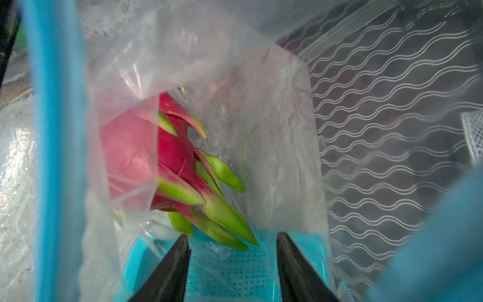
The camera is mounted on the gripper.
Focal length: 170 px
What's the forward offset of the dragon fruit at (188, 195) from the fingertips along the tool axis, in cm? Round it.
Along the gripper's pointing direction, the dragon fruit at (188, 195) lies ahead of the fingertips by 5 centimetres.
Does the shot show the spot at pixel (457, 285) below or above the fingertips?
The spot at pixel (457, 285) appears below the fingertips in the shot.
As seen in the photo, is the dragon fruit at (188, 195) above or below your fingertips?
The dragon fruit at (188, 195) appears above the fingertips in the photo.
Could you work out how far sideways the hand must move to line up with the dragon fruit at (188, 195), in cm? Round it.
The lateral shift required before the jaws line up with the dragon fruit at (188, 195) is 4 centimetres to the left.
